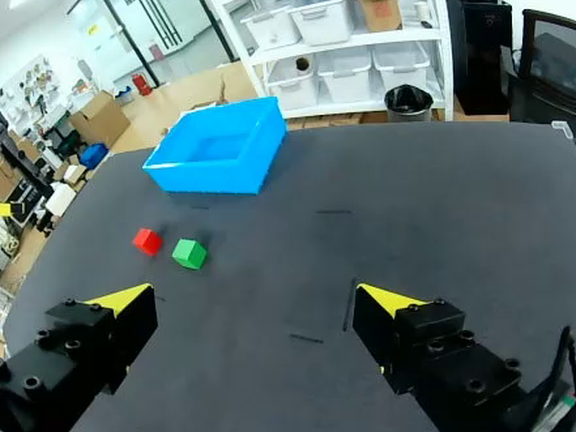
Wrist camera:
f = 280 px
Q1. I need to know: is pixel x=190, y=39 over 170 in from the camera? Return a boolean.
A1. False

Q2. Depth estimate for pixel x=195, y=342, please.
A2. ~29.1 cm.

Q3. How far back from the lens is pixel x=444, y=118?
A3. ~131.4 cm.

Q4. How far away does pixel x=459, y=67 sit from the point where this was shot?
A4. ~118.5 cm.

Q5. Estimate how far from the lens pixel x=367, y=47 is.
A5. ~131.5 cm.

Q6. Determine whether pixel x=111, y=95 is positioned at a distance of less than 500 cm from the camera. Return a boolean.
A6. True

